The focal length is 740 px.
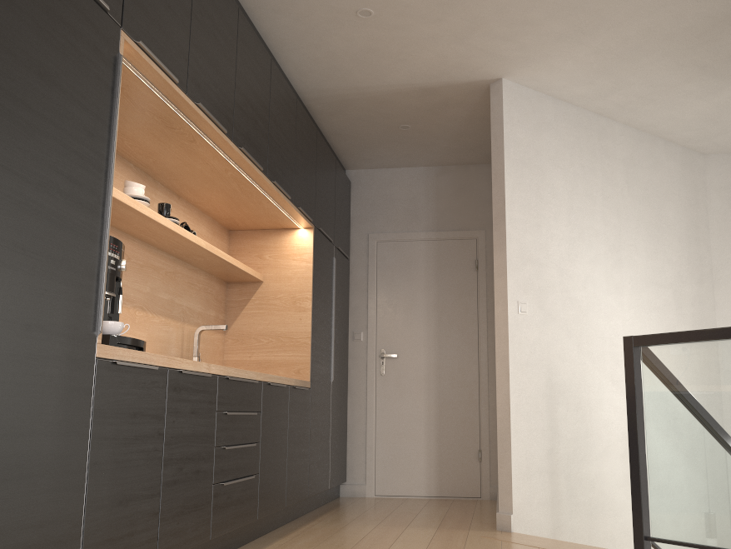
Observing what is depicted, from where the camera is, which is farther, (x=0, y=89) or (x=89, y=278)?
(x=89, y=278)

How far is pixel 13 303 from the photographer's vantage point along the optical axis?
6.26 feet

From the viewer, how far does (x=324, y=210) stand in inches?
209

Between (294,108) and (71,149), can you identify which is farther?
(294,108)

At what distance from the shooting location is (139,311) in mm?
3807

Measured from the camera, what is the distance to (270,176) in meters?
4.06

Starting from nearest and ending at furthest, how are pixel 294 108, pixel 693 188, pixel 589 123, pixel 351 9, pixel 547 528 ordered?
pixel 351 9, pixel 547 528, pixel 294 108, pixel 589 123, pixel 693 188

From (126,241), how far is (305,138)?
1.58 meters

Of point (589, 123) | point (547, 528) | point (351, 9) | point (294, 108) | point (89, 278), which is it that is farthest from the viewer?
point (589, 123)

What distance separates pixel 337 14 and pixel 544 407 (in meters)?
2.51

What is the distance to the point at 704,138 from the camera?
550cm

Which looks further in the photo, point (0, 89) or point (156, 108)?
point (156, 108)

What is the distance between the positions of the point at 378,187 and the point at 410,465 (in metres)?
2.30

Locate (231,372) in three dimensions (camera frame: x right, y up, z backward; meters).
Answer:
(-0.62, -0.45, -3.41)

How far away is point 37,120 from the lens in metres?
2.02

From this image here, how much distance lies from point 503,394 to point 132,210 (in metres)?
2.28

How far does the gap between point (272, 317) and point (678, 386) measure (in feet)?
8.73

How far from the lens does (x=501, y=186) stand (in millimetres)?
4463

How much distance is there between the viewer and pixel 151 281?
13.0 feet

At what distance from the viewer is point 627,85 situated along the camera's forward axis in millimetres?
4638

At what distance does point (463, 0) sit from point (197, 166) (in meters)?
1.59

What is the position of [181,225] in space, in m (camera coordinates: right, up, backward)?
(-1.00, 0.27, -4.03)

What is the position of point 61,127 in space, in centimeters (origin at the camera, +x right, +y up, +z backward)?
(-87, 42, -213)
